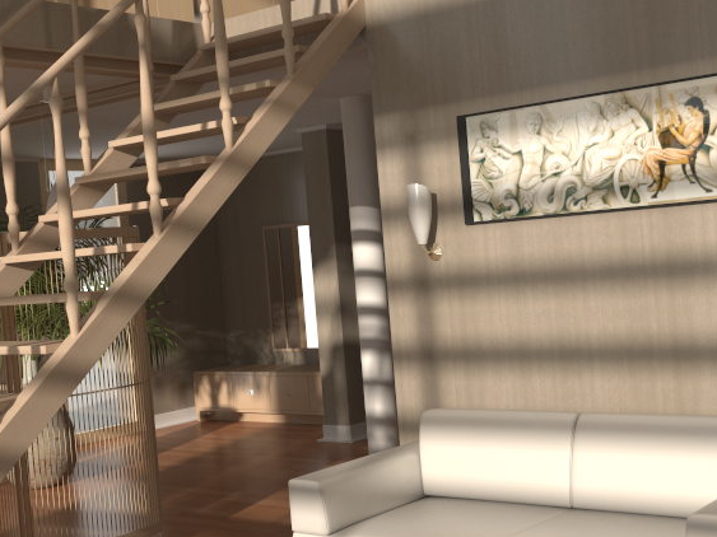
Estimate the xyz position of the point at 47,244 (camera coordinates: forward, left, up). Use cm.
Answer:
(500, 137, 10)

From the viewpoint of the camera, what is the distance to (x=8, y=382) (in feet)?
16.9

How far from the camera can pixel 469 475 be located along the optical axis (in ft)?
14.9

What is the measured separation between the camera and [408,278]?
5292mm

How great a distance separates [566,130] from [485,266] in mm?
712

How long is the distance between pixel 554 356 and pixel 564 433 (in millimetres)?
578

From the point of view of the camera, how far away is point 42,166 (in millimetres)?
9310

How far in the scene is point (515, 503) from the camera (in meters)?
4.41

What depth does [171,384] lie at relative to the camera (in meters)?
10.3

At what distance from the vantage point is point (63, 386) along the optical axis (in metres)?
3.91

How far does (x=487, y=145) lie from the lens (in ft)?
16.3

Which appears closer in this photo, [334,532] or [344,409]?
[334,532]

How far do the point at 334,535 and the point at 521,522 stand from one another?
699 millimetres

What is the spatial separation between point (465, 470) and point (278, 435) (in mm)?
4708

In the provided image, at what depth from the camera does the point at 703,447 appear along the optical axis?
13.0 feet

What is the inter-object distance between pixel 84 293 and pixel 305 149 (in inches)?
184

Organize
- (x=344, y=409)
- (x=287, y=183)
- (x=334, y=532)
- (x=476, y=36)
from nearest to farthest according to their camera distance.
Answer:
(x=334, y=532) → (x=476, y=36) → (x=344, y=409) → (x=287, y=183)

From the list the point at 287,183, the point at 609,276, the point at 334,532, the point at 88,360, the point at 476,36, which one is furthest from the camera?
the point at 287,183

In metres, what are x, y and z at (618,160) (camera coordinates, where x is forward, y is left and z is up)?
(4.58, -1.05, 0.44)

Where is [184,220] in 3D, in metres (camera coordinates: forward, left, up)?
(4.39, 0.68, 0.19)

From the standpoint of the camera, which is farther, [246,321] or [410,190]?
[246,321]

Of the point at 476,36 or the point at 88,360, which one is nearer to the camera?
the point at 88,360

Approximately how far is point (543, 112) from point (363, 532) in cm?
190
